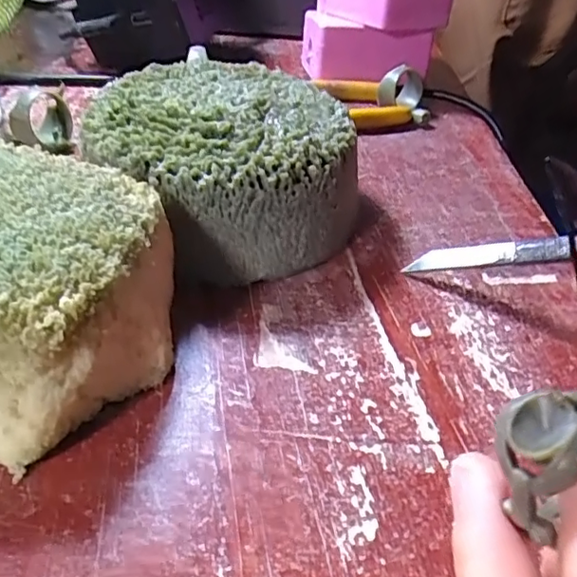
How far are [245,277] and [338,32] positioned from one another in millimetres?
187

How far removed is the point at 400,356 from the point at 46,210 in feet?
0.379

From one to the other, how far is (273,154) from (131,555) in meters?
0.125

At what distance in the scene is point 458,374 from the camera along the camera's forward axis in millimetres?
183

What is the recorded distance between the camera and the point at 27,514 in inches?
5.52

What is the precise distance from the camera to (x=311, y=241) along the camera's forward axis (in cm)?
21.1

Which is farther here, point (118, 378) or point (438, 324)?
point (438, 324)

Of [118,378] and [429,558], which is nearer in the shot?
[429,558]

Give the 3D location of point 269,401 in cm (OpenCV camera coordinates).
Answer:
(-0.6, 3.3, 17.1)

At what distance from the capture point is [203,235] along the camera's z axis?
195mm

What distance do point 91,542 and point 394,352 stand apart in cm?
10.3

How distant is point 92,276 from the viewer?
15.0 centimetres

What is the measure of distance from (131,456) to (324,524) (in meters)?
0.053

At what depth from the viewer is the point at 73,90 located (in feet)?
1.071

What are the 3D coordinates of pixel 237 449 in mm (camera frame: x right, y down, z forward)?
(-14, 43, 157)

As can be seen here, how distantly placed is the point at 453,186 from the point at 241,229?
0.403 ft

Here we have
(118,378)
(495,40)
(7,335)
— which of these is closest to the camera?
(7,335)

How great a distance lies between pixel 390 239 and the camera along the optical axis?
23.6cm

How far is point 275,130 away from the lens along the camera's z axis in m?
0.206

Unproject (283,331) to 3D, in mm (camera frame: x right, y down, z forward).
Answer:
(-2, 14, 193)

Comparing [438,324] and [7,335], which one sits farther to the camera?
[438,324]

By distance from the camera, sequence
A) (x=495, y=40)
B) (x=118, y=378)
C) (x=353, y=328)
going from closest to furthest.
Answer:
(x=118, y=378) < (x=353, y=328) < (x=495, y=40)

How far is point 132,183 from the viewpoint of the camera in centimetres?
18.3
